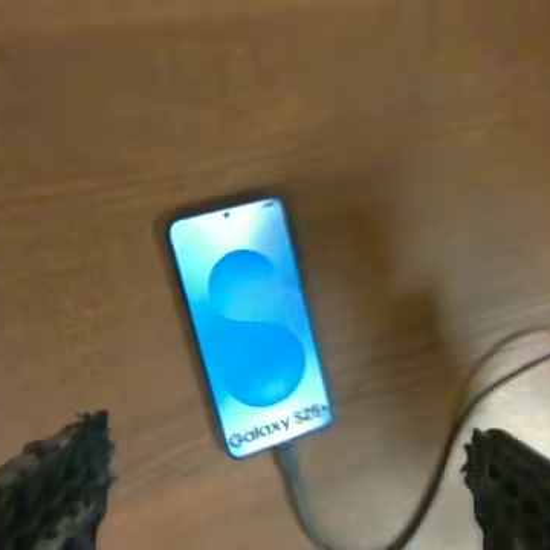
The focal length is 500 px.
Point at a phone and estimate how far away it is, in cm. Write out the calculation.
Pixel: (231, 245)
Edges: (223, 209), (281, 443)
Apparent size = √((281 - 223)² + (443 - 209)²) = 241 px
Real size ≈ 15.7 cm
Distance from the camera = focal length · real size / apparent size = 500 · 15.7 / 241 = 32.6 cm
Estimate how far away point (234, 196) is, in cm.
31.3
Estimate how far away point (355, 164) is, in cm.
33.9
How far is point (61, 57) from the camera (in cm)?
27.6
